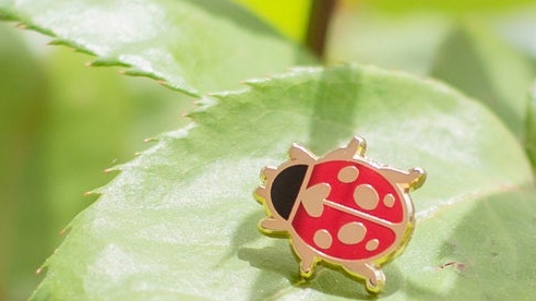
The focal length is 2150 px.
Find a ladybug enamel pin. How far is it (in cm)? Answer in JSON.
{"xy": [340, 211], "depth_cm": 19.5}
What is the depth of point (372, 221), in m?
0.195
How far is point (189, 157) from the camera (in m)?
0.197
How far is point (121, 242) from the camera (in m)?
0.191
